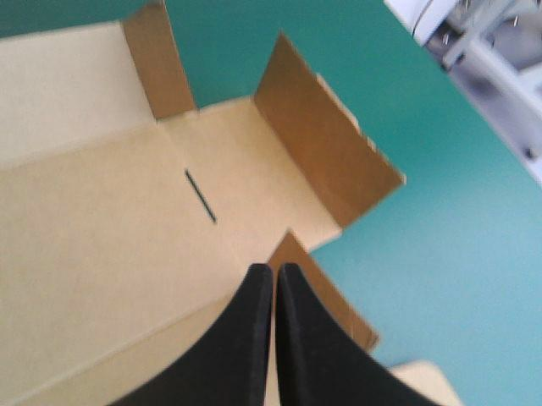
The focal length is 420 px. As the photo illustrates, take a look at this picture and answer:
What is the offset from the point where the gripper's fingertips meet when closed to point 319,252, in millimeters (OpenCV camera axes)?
(43, 30, 251)

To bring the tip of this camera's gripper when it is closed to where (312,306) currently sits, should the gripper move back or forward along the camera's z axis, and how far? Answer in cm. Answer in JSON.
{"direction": "back", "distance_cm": 2.9}

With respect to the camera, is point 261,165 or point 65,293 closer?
point 65,293

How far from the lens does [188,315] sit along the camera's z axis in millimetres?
316

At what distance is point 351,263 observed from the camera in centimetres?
37.7

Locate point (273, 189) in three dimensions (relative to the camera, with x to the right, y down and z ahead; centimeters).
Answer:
(0.4, 0.5, 39.2)

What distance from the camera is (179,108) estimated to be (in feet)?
1.248

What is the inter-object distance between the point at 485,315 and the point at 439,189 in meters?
0.132

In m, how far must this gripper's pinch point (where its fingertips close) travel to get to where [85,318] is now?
0.227

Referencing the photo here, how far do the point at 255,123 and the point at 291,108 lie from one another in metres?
0.044

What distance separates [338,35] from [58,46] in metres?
0.329

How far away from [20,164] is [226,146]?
170 mm

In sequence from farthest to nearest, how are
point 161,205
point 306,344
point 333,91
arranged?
point 333,91 → point 161,205 → point 306,344

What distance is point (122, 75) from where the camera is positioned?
37.0cm

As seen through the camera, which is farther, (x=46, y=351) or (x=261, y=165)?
(x=261, y=165)

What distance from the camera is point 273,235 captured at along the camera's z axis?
1.208 ft

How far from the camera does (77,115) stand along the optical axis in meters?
0.356

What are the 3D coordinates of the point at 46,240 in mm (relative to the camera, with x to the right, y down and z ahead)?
(-166, 43, 314)

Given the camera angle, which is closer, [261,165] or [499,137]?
[261,165]

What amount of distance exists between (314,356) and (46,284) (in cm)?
28.4

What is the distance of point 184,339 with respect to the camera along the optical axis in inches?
12.12

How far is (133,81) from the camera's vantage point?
0.376 meters

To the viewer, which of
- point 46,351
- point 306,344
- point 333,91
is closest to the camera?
point 306,344

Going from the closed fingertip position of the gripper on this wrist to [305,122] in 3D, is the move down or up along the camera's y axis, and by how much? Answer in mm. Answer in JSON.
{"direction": "up", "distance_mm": 90}

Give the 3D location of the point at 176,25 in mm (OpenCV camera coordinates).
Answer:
(-103, -173, 462)

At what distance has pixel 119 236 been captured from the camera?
1.083ft

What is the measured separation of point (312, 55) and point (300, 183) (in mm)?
181
